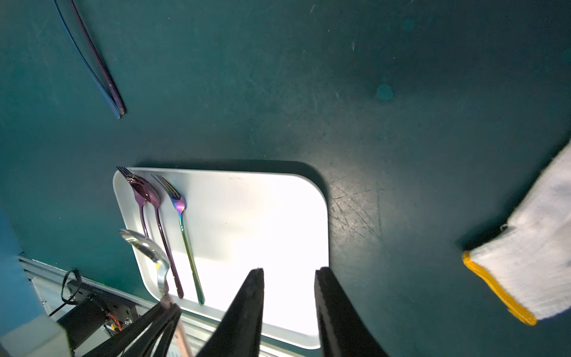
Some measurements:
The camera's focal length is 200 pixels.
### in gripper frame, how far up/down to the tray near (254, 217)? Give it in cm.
down 6.3

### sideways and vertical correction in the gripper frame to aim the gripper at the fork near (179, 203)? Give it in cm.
left 14.6; down 6.5

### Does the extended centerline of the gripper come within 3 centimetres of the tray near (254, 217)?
No

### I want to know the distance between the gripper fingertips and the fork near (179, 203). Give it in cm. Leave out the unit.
22.5

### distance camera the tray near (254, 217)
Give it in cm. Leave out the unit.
23.9

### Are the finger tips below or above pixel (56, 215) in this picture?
Below

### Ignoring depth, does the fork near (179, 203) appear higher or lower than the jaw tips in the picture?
Higher

